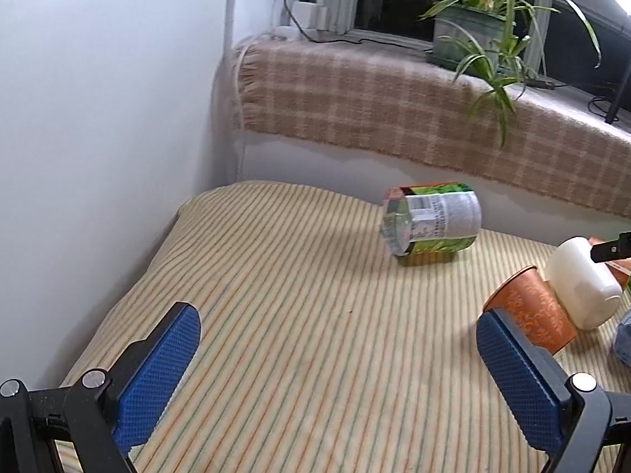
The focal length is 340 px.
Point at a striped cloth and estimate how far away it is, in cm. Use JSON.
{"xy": [338, 418], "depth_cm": 22.2}
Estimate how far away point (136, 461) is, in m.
0.158
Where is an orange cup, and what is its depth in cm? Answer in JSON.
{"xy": [529, 301], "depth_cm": 27.0}
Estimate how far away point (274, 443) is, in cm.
19.7
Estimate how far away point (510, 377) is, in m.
0.079
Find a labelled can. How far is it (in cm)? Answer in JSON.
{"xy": [424, 218], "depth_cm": 35.5}
